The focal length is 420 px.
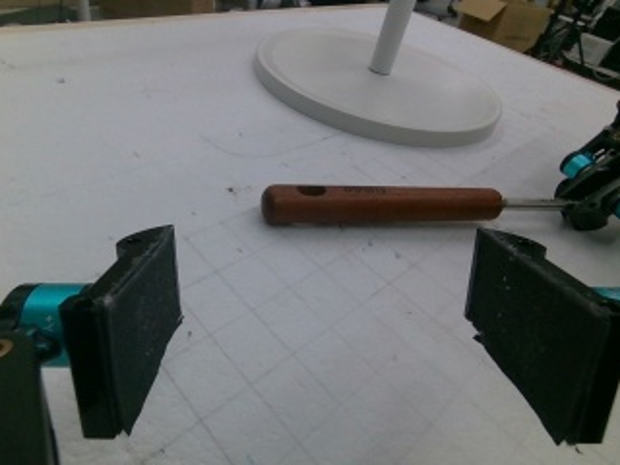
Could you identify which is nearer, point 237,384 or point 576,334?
point 576,334

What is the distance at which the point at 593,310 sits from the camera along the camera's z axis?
0.068 meters

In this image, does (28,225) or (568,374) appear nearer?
(568,374)

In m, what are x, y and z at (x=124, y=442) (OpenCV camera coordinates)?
(-0.054, 0.061, 0.119)

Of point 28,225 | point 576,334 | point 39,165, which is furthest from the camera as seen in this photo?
point 39,165

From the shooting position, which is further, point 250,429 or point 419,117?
point 419,117

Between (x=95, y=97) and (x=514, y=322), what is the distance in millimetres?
269

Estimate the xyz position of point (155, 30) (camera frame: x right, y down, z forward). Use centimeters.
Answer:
(-14.0, -18.4, 37.1)

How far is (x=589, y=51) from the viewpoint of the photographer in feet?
9.272

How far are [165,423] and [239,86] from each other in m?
0.253

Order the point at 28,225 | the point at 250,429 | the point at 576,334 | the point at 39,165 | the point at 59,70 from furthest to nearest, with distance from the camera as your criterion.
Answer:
the point at 59,70 → the point at 39,165 → the point at 28,225 → the point at 250,429 → the point at 576,334

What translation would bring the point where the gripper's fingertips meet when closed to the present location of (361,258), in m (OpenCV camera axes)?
(0.021, 0.005, 0.085)

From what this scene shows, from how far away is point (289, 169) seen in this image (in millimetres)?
242

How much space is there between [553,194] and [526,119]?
0.124 m

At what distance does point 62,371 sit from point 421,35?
0.543m

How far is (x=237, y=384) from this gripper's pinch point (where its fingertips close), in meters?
0.057

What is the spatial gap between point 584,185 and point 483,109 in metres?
0.118

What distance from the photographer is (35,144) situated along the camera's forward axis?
0.698ft

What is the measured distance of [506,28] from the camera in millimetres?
2462

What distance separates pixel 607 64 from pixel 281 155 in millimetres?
3465

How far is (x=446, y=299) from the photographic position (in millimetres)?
190

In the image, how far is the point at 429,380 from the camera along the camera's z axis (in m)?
0.157

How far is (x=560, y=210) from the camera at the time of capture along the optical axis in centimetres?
25.4

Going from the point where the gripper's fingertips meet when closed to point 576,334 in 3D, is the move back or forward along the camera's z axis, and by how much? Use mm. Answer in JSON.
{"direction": "back", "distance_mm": 43}

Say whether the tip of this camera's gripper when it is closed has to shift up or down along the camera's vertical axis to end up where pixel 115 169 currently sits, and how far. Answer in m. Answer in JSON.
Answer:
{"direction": "up", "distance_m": 0.040}

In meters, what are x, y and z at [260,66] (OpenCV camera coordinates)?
(-0.039, -0.129, 0.326)

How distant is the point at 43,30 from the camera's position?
326mm
